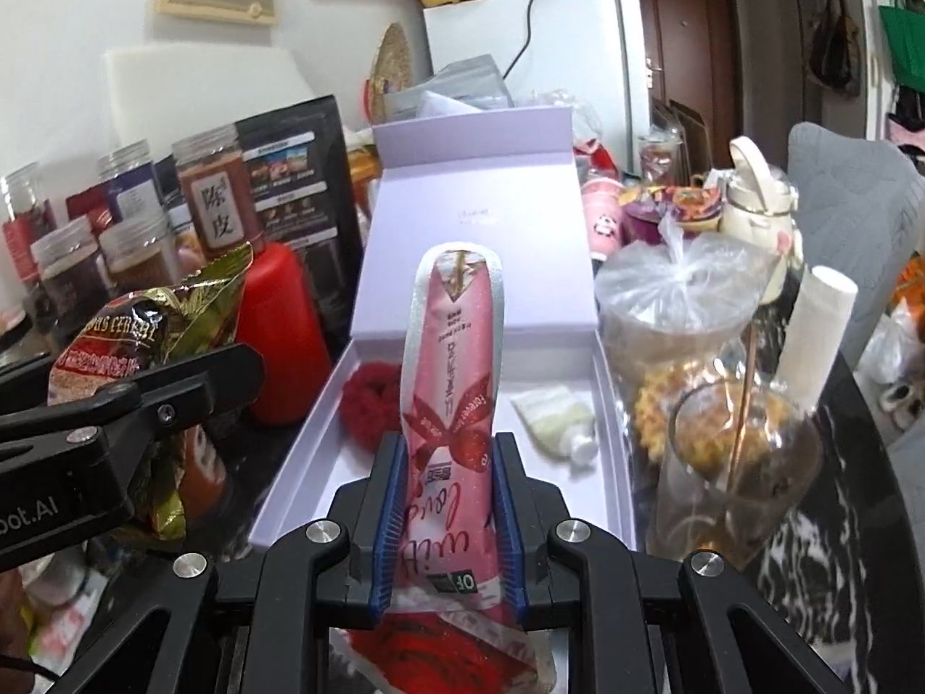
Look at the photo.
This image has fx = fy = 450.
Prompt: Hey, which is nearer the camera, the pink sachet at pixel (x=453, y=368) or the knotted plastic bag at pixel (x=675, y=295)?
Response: the pink sachet

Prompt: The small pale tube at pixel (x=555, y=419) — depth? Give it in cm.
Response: 33.2 centimeters

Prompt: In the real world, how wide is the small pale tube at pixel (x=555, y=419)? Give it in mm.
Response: 50 millimeters

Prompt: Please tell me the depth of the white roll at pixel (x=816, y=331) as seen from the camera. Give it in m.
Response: 0.260 meters

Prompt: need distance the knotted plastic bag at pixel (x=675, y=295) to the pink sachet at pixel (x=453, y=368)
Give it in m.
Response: 0.262 meters

